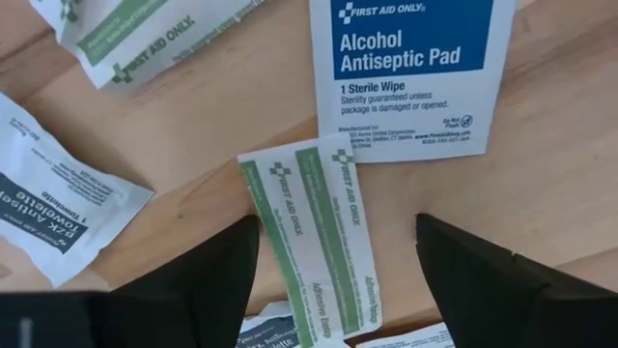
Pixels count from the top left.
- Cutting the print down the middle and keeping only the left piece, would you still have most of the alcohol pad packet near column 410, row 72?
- No
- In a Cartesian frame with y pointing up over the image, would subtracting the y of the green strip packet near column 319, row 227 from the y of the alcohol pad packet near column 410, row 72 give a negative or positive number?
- Positive
